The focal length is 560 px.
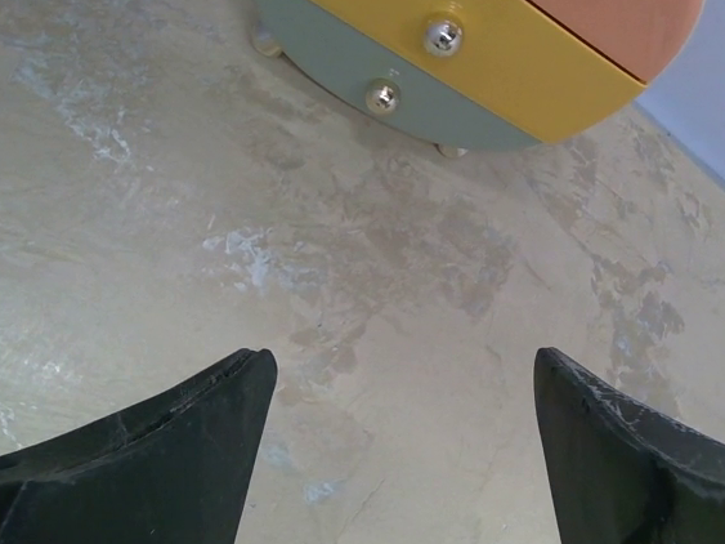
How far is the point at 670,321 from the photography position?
19.80 inches

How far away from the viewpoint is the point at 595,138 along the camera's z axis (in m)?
0.508

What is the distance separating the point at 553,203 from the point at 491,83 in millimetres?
189

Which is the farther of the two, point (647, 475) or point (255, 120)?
point (255, 120)

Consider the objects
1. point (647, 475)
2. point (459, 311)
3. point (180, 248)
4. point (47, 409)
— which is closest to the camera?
point (647, 475)

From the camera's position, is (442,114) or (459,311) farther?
(459,311)

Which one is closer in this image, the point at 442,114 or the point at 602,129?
the point at 442,114

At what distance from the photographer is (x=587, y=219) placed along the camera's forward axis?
0.485 meters

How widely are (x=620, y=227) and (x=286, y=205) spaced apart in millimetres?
317

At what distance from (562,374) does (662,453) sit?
0.040 metres

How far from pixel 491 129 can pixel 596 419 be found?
0.298 m

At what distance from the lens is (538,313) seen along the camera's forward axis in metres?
0.444

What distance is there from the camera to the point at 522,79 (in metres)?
0.306

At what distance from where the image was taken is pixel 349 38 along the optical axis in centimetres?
32.0

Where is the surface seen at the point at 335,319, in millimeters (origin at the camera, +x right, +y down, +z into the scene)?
(-17, 32, 379)

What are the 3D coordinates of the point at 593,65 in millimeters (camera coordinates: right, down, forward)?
(123, -111, 282)

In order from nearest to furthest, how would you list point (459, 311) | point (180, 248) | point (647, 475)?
point (647, 475) → point (180, 248) → point (459, 311)

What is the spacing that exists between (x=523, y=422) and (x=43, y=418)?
31.3 cm

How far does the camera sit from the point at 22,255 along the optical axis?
0.319 meters

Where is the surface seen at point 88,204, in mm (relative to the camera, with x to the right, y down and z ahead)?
(-155, -39, 335)

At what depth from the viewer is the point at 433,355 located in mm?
401

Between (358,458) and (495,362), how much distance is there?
128mm

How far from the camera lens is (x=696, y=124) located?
55.2 cm
